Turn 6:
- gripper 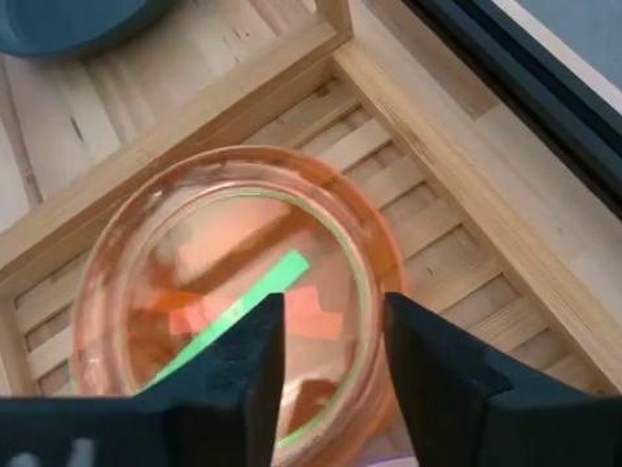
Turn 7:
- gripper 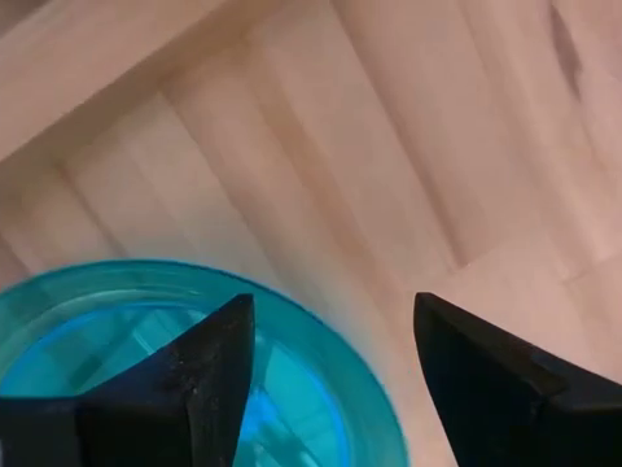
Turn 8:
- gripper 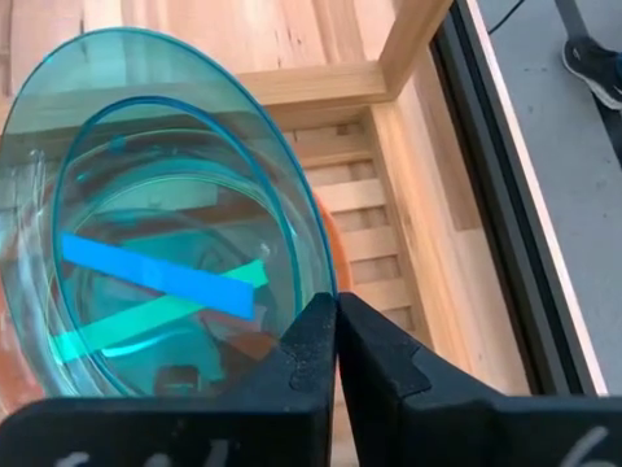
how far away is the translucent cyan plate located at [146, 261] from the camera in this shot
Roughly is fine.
146 millimeters.
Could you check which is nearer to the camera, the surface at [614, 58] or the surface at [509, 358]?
The surface at [509, 358].
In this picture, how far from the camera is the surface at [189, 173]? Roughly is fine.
141 millimeters.
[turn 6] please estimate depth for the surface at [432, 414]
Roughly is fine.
78 millimeters.
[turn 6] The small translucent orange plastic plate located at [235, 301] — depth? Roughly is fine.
201 millimeters.
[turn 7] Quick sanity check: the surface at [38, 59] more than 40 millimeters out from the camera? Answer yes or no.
Yes.
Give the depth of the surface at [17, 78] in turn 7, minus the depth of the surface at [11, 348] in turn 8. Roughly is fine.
-83 millimeters.
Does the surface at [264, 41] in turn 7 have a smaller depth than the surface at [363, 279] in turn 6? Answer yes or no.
Yes.
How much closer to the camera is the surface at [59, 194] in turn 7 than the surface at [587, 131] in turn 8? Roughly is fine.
1248 millimeters.
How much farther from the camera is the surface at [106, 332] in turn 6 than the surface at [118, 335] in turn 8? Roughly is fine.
59 millimeters.
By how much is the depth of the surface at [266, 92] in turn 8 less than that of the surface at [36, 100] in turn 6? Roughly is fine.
74 millimeters.
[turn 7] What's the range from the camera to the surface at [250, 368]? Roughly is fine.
97 millimeters.
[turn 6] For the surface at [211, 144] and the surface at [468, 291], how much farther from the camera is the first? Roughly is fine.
35 millimeters.
